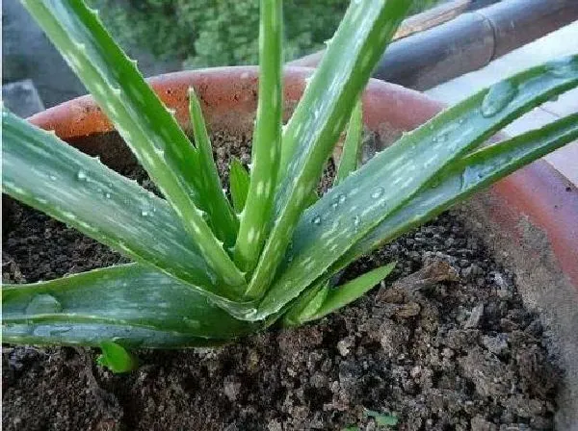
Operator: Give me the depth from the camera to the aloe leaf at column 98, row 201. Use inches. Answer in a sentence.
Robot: The estimated depth of the aloe leaf at column 98, row 201 from the camera is 20.3 inches.
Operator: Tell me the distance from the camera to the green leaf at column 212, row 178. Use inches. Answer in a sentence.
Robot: The estimated depth of the green leaf at column 212, row 178 from the camera is 21.7 inches.
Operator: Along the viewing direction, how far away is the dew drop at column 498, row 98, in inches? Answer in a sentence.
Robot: The z-distance from the camera to the dew drop at column 498, row 98 is 19.1 inches.
